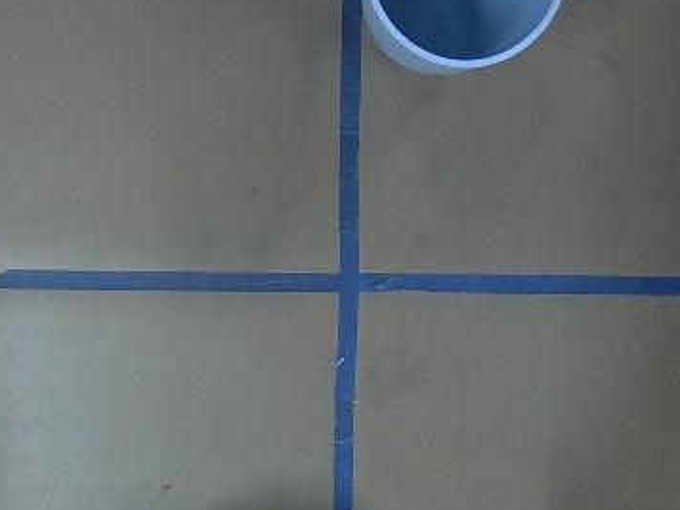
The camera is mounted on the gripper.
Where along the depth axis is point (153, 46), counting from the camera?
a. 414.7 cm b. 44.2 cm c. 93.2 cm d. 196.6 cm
b
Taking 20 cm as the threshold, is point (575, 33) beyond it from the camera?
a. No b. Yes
b
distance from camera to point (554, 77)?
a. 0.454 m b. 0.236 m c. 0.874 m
a
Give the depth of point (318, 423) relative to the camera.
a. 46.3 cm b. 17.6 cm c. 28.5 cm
a
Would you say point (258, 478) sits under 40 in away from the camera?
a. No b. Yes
b
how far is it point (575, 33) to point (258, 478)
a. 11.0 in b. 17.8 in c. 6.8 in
a
